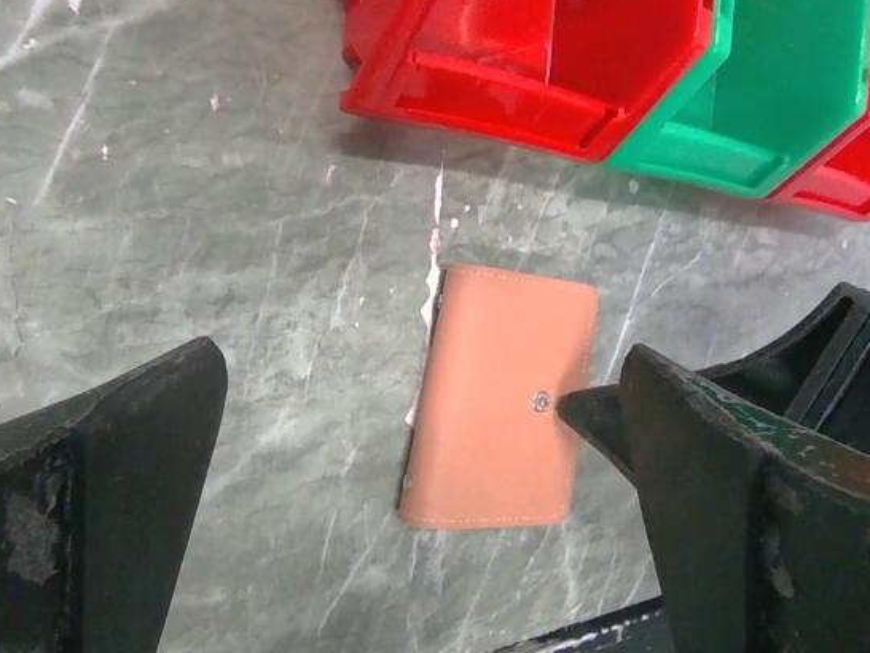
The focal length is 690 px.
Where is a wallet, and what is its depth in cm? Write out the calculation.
Position in the image: (489, 477)
Endpoints: (480, 528), (522, 275)
Size in the image = sqrt((522 - 480)**2 + (528 - 275)**2) = 256 px
Physical size ~ 10.5 cm
Depth = focal length * physical size / size in the image = 690 * 10.5 / 256 = 28.3 cm
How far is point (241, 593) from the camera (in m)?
0.247
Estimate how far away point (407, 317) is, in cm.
27.8
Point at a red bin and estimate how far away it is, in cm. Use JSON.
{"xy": [531, 15], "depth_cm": 30.2}
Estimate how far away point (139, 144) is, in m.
0.217
